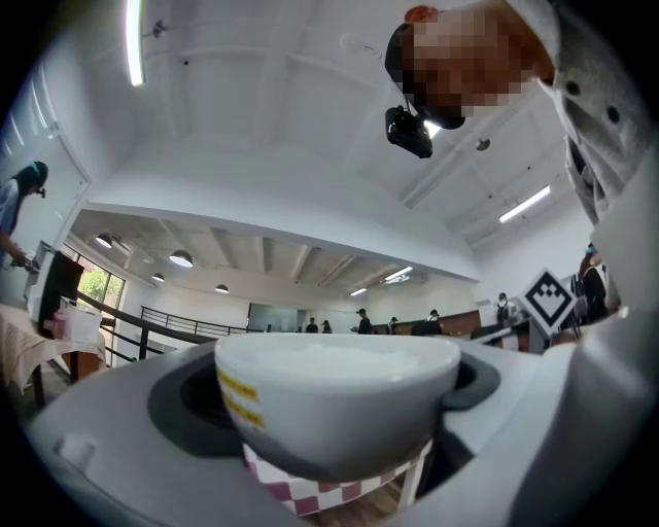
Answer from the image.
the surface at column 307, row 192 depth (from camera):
2.02 meters
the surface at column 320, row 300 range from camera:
6.86 meters
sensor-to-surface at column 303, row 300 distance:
6.69 meters
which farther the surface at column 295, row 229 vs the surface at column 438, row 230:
the surface at column 438, row 230
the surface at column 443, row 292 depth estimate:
4.63 meters
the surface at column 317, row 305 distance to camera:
6.76 meters
